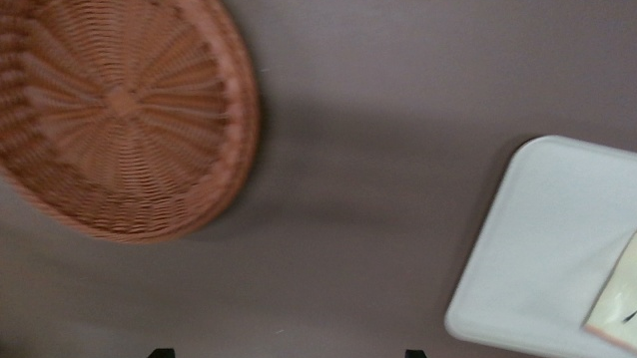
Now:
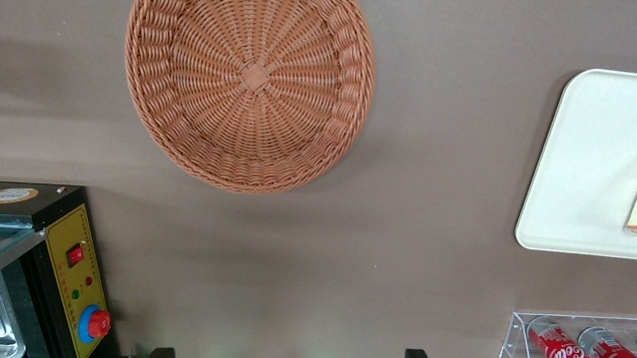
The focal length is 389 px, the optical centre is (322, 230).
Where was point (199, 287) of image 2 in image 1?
[80, 327]
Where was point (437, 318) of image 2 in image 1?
out of view
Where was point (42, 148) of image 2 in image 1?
out of view
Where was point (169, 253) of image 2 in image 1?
[44, 287]
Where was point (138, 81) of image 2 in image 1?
out of view
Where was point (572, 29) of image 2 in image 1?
[527, 83]
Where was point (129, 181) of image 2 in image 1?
out of view
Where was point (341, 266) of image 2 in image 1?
[240, 326]
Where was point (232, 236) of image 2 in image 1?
[113, 278]
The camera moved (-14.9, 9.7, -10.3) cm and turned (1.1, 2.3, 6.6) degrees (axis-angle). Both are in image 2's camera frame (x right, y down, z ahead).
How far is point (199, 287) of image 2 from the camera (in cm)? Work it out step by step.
Same point in image 1: (80, 327)
Lens distortion: small
With the camera's turn undone = (80, 327) rotated by (-1.1, -2.3, -6.6) degrees = (70, 367)
Disparity in x = 70 - 199 = -129 px
Pixels from centre = 70 - 322 = -252 px
Depth = (focal length × move right - pixels from centre × move ahead) / disparity = (389 × (-14.9) - (-252) × (-10.3)) / (-129) = (-5796.1 - 2595.6) / (-129) = -8391.7 / (-129) = 65.1 cm
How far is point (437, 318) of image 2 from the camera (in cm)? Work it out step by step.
Same point in image 1: out of view, so can't triangulate
Estimated depth ≈ 67.5 cm
